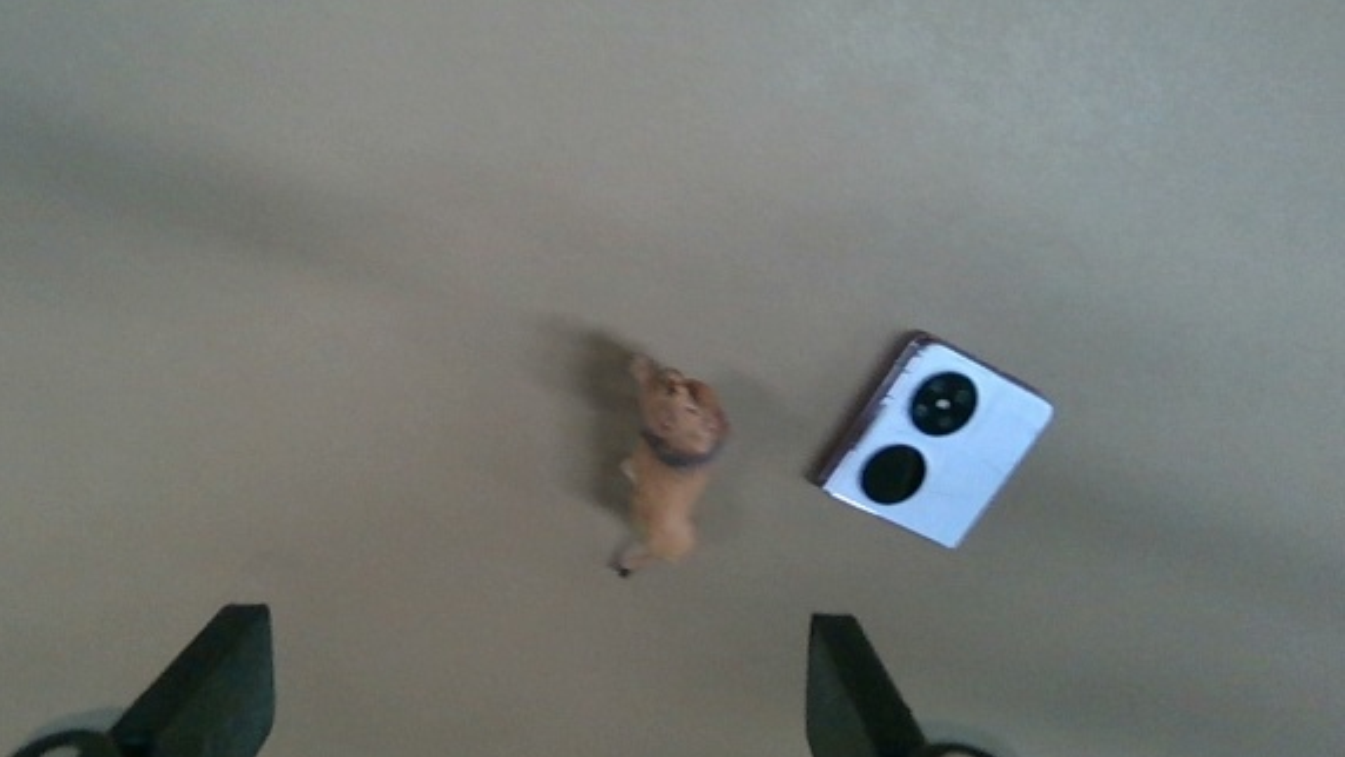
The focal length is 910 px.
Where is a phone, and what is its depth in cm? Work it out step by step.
Position in the image: (946, 431)
Edges: (882, 518), (989, 366)
Size in pixels = √((989 − 882)² + (518 − 366)²) = 186 px
Physical size ≈ 8.4 cm
Distance from the camera = focal length × physical size / size in pixels = 910 × 8.4 / 186 = 41.1 cm
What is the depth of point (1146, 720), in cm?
49.0
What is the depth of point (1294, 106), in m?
0.38
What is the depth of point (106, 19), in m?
0.34
